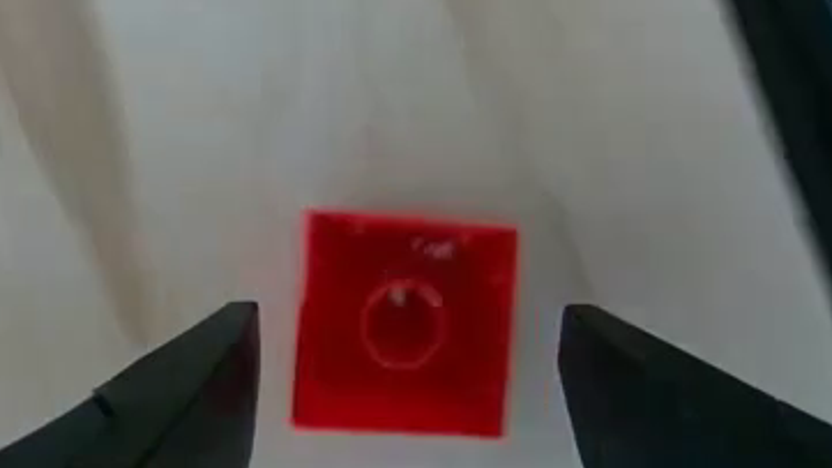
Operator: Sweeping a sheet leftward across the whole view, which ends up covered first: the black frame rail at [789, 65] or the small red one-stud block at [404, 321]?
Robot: The black frame rail.
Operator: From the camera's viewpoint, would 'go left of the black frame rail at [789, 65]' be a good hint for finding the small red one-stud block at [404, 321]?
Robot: Yes.
